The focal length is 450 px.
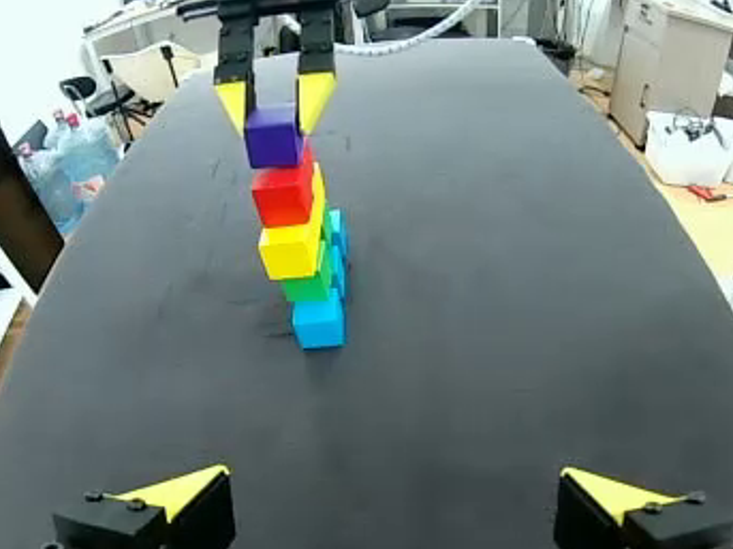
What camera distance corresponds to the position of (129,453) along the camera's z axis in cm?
27.2

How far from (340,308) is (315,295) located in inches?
0.96

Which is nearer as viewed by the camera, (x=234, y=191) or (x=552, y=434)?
(x=552, y=434)

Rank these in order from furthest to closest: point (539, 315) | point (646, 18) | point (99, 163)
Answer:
point (99, 163)
point (646, 18)
point (539, 315)

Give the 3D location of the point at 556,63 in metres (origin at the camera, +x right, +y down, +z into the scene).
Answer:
(1.033, -1.205, 2.155)

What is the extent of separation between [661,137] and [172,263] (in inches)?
77.38

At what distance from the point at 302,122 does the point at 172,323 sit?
0.204 metres

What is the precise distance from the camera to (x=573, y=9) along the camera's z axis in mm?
2140

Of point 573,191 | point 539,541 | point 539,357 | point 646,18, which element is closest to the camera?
point 539,541

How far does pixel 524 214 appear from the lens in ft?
1.320

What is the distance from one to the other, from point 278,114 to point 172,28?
10.467 ft

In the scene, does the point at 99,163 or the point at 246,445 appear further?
the point at 99,163

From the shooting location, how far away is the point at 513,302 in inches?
13.04

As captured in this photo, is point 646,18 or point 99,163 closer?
point 646,18

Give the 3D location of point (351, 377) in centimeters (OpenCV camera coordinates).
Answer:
(-1.1, 7.0, 30.2)

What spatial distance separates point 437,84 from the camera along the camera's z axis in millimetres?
627

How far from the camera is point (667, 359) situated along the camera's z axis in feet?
0.906

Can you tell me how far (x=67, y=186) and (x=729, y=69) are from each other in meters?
3.292

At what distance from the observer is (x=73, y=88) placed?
5.933 ft

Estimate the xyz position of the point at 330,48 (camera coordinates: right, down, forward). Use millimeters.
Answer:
(-24, -140, 252)

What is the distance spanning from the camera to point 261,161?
264 mm

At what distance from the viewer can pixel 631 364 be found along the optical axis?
0.280 m

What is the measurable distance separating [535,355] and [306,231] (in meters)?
0.176
